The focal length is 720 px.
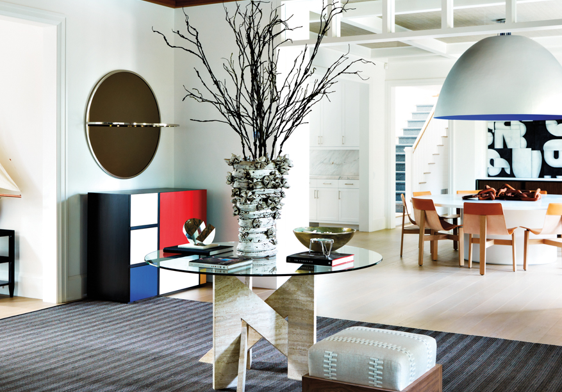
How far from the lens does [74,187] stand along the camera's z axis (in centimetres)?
597

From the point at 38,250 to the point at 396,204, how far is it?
280 inches

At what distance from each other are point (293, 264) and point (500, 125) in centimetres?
869

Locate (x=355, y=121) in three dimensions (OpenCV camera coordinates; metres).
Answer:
(1.16, -1.16, 11.18)

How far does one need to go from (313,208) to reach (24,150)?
6.13 metres

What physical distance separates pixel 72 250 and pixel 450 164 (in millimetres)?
7266

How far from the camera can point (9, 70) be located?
6101 mm

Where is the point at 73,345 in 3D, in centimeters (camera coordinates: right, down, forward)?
(-131, 94, 462)

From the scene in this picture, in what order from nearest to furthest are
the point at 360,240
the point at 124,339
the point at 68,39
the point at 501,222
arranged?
the point at 124,339 < the point at 68,39 < the point at 501,222 < the point at 360,240

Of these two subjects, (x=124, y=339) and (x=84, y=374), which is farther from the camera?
(x=124, y=339)

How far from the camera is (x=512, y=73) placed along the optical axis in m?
5.44

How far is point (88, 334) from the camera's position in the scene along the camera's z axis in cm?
489

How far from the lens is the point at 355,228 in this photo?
10919 millimetres

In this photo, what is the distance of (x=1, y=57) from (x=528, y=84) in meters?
4.36

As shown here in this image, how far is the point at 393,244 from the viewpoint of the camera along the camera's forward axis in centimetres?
945

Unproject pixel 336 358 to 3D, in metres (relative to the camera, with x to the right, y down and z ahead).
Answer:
(0.23, 0.67, 3.07)

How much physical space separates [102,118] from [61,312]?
1664 millimetres

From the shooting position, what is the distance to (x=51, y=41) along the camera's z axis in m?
5.75

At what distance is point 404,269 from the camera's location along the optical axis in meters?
7.61

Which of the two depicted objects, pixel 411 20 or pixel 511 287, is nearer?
pixel 511 287

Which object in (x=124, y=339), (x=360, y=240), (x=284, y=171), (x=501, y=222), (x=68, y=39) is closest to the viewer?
(x=284, y=171)

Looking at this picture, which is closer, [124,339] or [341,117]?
[124,339]

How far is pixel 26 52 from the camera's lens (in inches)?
236
